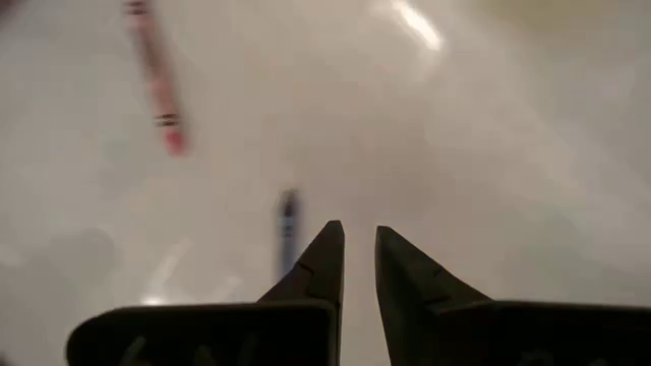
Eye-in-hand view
fingertip aim correction toward the pink-red crayon at (x=159, y=71)	left: 112 millimetres / up: 50 millimetres
the pink-red crayon at (x=159, y=71) z distance from camera	199 millimetres
